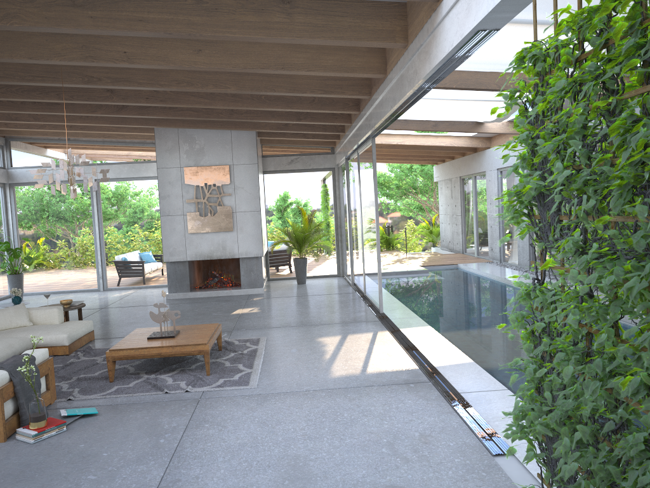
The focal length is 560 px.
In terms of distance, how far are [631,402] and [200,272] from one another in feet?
39.2

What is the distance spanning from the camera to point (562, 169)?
2.16 metres

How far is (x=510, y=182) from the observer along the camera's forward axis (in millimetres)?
14030

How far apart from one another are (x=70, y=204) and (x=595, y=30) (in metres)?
13.5

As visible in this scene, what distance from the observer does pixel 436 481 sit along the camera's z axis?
338cm

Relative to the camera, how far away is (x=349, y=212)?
11993 mm

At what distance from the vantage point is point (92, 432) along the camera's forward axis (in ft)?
14.7

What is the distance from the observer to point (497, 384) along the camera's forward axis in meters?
5.12

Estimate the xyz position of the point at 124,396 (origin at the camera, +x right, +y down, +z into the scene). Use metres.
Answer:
(-1.90, 1.45, 5.33)

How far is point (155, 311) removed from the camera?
10135 millimetres

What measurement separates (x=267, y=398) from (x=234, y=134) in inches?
295

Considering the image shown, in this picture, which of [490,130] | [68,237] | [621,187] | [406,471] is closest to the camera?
[621,187]

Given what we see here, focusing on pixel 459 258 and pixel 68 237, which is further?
pixel 459 258

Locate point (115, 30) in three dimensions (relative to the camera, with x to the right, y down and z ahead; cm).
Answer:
(-186, -189, 499)

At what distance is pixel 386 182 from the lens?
2287 cm

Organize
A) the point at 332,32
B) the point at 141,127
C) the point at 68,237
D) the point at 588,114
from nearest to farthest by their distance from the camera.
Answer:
the point at 588,114 → the point at 332,32 → the point at 141,127 → the point at 68,237

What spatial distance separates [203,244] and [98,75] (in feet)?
15.9

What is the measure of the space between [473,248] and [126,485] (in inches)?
587

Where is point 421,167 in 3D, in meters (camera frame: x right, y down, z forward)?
(3.96, -3.13, 23.00)

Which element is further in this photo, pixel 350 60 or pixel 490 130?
pixel 490 130

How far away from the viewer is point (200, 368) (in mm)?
6140

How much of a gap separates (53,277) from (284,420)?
431 inches
